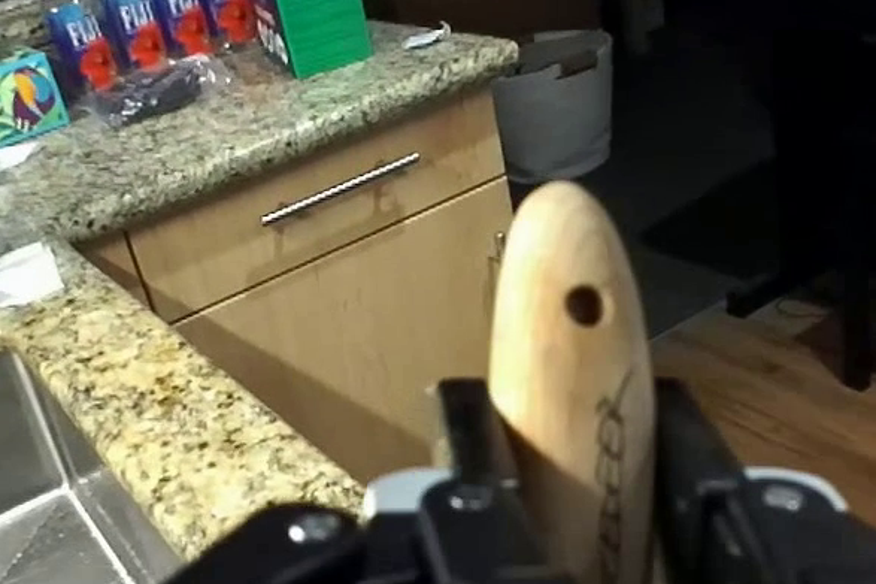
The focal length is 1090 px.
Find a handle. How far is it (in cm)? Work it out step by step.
Location: (569, 357)
Endpoints: (512, 442), (654, 424)
Span in the image = √((654 − 512)² + (442 − 424)²) = 143 px
True span ≈ 2.0 cm
Depth = focal length × true span ÷ span in the image = 1090 × 2.0 ÷ 143 = 15.2 cm
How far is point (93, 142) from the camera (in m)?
1.244
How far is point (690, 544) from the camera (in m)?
0.150
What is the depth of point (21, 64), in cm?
130.3
